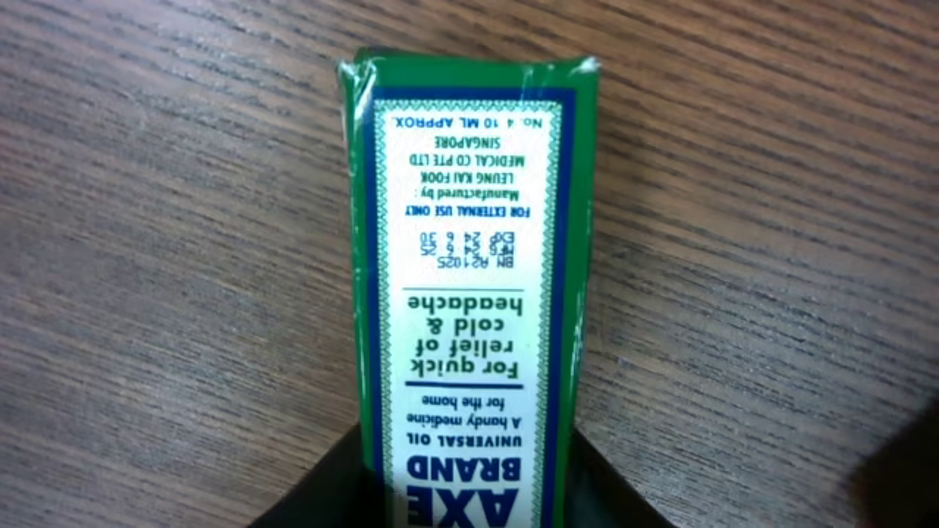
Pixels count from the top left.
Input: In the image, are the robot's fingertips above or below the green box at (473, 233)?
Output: below
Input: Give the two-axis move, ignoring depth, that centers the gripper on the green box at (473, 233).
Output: right by 0.1 cm, then up by 4.9 cm
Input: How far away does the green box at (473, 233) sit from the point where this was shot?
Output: 6.1 cm
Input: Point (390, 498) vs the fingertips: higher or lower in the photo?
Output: lower
